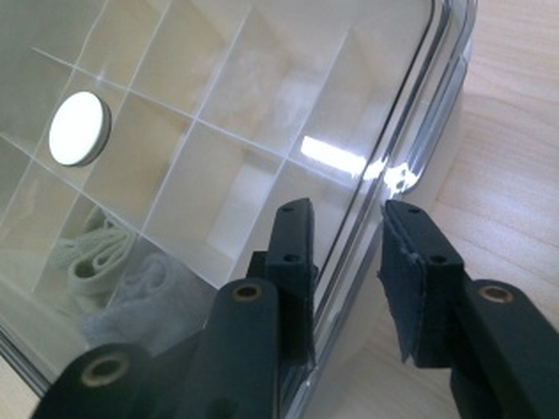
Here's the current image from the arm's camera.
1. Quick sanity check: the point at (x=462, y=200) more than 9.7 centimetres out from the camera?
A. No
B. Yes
B
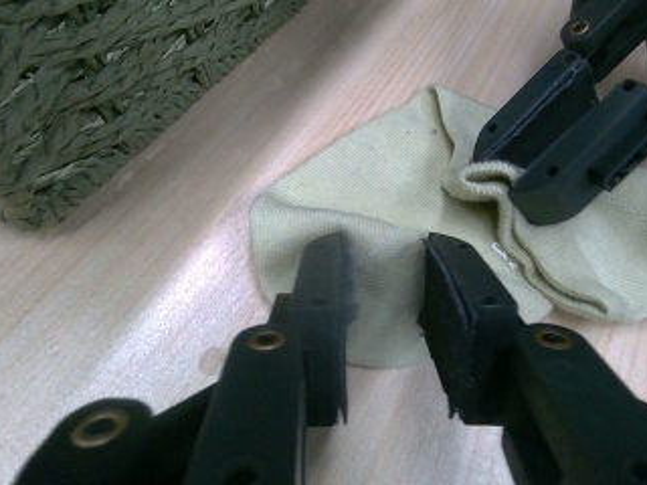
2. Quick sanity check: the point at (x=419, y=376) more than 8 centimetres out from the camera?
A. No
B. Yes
B
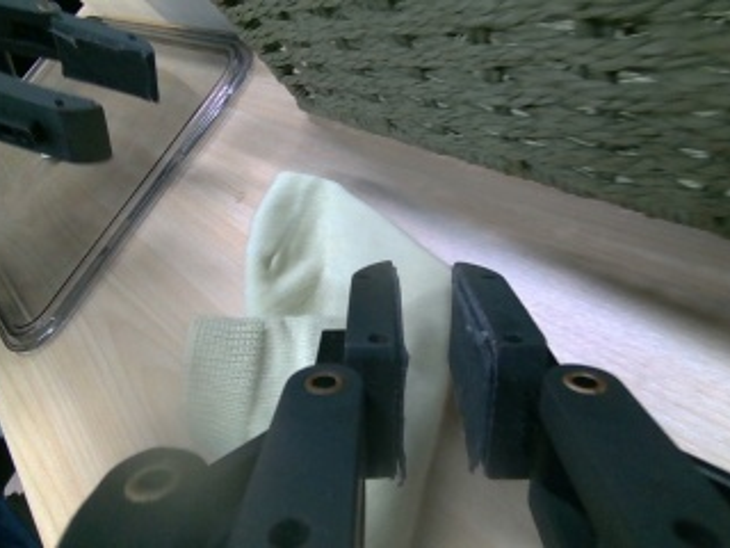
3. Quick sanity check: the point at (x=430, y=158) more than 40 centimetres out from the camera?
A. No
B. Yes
A
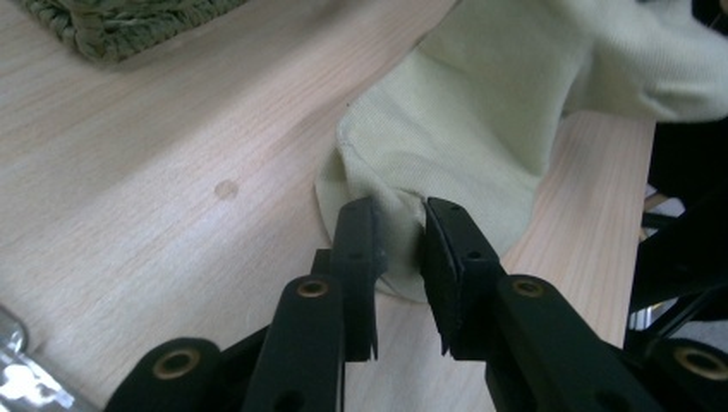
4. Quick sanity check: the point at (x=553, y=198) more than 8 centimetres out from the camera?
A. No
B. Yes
B
